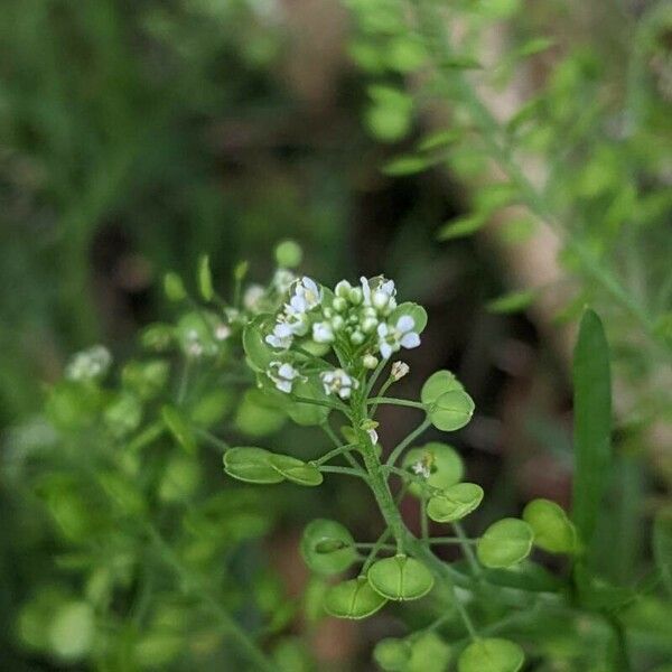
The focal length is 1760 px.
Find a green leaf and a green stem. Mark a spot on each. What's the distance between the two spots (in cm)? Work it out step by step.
Green leaf: pixel (590, 422), depth: about 9.2 cm
Green stem: pixel (397, 402), depth: about 8.2 cm
Offset in the image plane: about 1.1 cm
Depth offset = 9.2 - 8.2 = 1.0 cm
Straight-line distance = sqrt(offset in the image plane^2 + depth offset^2) = sqrt(1.1^2 + 1.0^2) = 1.5 cm
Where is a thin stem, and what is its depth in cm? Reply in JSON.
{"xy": [322, 403], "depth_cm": 8.2}
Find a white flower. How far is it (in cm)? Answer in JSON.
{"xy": [90, 364], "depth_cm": 10.5}
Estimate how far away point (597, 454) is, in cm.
9.2
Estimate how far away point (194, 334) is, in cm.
9.9
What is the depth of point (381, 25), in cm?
10.4
